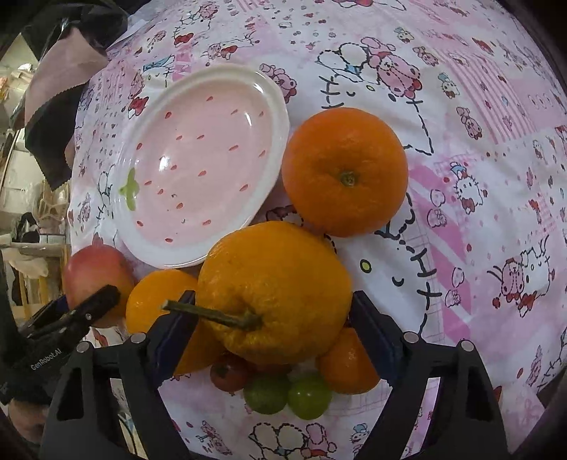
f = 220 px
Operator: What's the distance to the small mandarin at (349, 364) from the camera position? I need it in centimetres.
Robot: 9.9cm or so.
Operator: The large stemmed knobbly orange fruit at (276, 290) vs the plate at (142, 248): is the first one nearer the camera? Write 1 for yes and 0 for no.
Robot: 1
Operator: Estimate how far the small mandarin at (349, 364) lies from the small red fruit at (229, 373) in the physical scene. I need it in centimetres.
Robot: approx 8.5cm
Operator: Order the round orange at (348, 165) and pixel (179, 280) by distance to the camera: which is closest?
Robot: The round orange at (348, 165) is closest.
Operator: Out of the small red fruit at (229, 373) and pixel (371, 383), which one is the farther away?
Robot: The small red fruit at (229, 373) is the more distant one.
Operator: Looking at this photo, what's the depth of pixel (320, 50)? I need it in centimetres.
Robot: Around 15.2cm.
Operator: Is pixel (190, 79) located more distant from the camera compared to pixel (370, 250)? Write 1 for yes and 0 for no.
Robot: 1
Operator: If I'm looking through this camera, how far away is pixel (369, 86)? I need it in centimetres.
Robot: Looks like 13.6cm.
